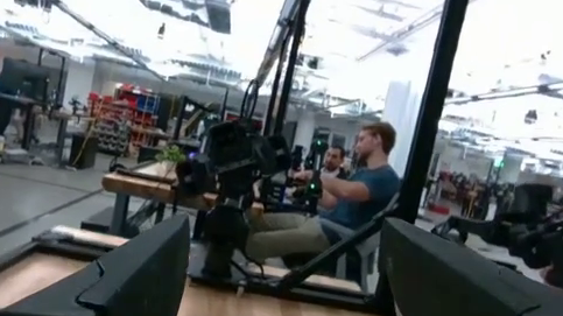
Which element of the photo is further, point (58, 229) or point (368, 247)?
point (368, 247)

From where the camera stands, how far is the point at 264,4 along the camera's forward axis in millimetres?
4792

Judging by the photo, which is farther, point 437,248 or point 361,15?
point 361,15

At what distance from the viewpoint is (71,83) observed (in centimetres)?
523.8

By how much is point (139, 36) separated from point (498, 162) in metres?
5.073

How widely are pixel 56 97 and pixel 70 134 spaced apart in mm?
560

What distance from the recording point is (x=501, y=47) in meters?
4.720

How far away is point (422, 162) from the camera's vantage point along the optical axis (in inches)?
30.68

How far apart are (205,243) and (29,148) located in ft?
18.458

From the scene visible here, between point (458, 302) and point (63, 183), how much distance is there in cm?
546.9

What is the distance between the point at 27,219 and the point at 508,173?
5392mm

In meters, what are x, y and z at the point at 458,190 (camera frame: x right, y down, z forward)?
(2.279, 0.425, 5.007)

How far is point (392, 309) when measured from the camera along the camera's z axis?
0.801m

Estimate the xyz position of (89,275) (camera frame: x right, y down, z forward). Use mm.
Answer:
(-35, 21, 65)

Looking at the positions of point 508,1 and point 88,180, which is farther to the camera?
point 88,180

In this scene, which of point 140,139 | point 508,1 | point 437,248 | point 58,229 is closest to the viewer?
point 437,248

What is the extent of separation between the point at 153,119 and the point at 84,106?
1.059 m

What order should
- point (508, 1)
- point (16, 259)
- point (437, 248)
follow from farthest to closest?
1. point (508, 1)
2. point (16, 259)
3. point (437, 248)

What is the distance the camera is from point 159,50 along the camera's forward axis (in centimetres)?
528.9

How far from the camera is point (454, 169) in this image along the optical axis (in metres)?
5.052

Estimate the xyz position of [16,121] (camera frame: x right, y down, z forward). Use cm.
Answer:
(-376.8, -51.9, 511.8)

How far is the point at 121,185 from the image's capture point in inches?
68.35

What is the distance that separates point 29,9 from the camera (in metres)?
5.036
